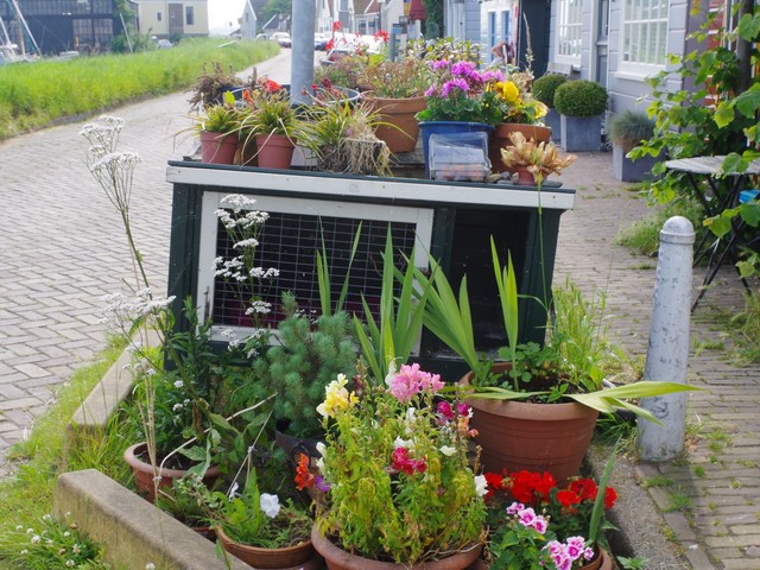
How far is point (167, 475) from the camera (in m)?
3.740
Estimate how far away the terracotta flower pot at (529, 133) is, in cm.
481.6
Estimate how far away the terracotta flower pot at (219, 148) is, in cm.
434.8
